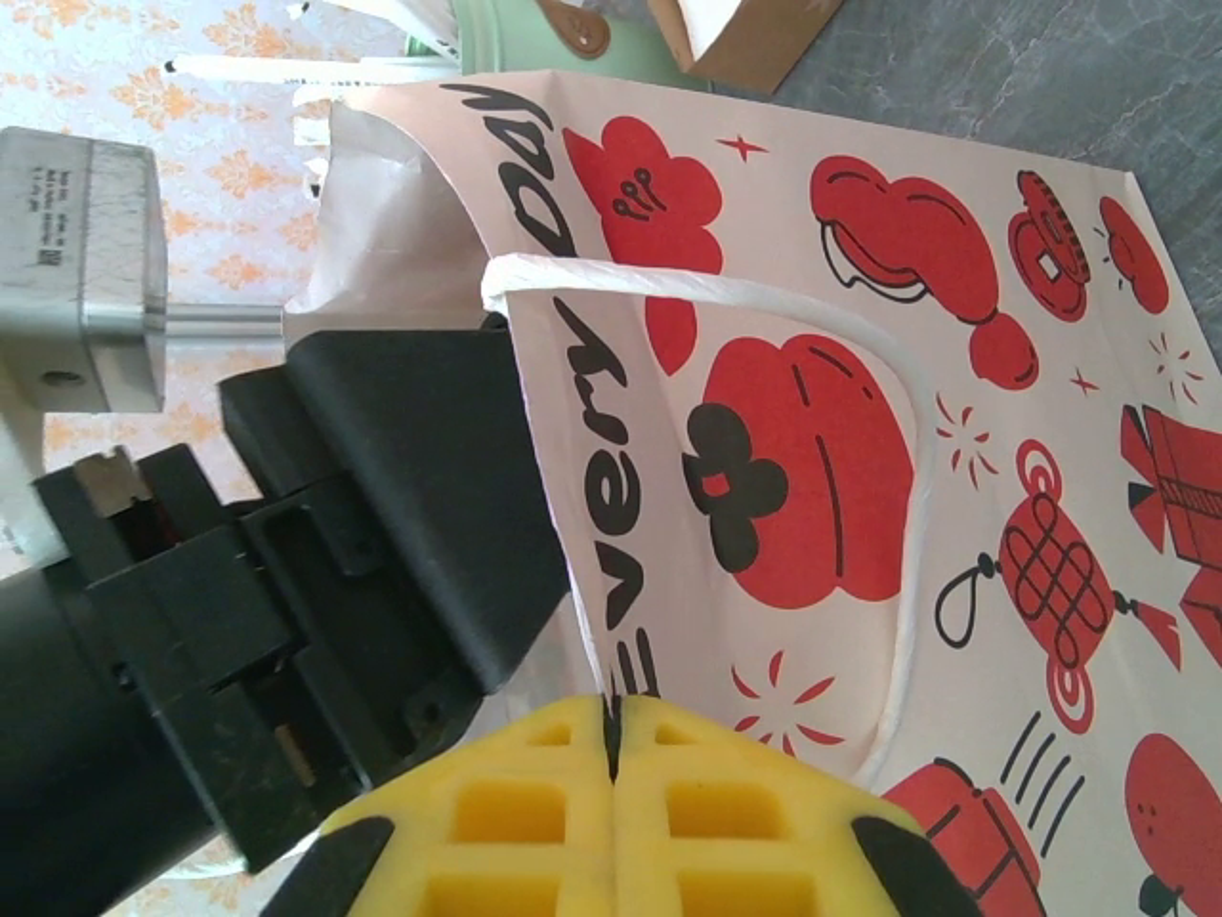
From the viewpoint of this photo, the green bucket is 372 mm away.
